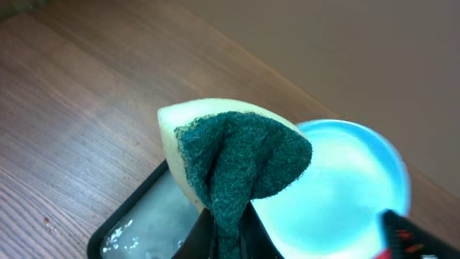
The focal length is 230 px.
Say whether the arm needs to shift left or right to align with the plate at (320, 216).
right
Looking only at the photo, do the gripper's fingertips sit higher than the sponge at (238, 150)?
no
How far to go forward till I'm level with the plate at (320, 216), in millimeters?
around 136 mm
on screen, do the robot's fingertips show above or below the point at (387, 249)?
above
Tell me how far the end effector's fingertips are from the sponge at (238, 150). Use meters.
around 0.033 m
